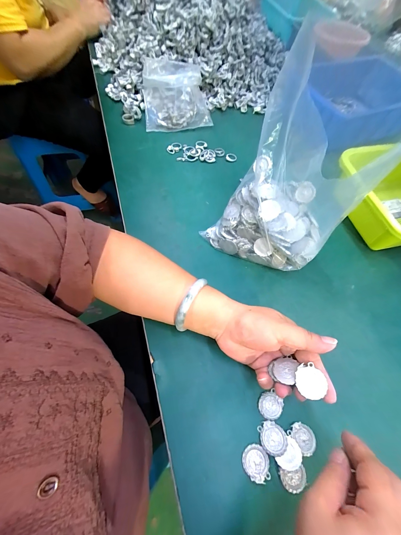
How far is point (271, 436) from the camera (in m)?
0.237
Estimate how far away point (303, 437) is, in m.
0.240
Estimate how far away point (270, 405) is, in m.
0.254
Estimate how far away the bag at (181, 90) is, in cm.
47.8
